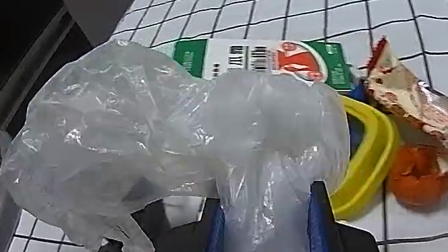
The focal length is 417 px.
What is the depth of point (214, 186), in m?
0.13
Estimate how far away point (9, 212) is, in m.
0.30
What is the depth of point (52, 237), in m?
0.28
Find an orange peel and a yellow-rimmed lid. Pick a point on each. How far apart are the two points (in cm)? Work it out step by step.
Orange peel: pixel (422, 182), depth ≈ 20.1 cm
Yellow-rimmed lid: pixel (365, 175), depth ≈ 21.3 cm
Offset across the image ≈ 2.9 cm
Depth offset = 21.3 - 20.1 = 1.2 cm
Total distance = sqrt(offset across the image^2 + depth offset^2) = sqrt(2.9^2 + 1.2^2) = 3.1 cm
